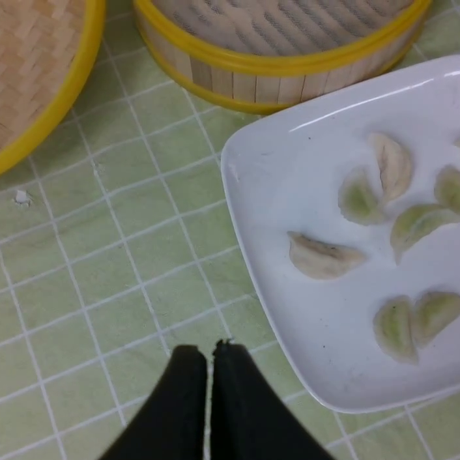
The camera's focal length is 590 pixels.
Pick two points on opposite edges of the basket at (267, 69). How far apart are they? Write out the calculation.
True size ≈ 20.3 cm
Edge pixels: (152, 56), (402, 56)
Size in the image = 402 − 152 = 250 px
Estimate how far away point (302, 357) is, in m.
0.418
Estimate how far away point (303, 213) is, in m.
0.454
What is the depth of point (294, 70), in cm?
42.6
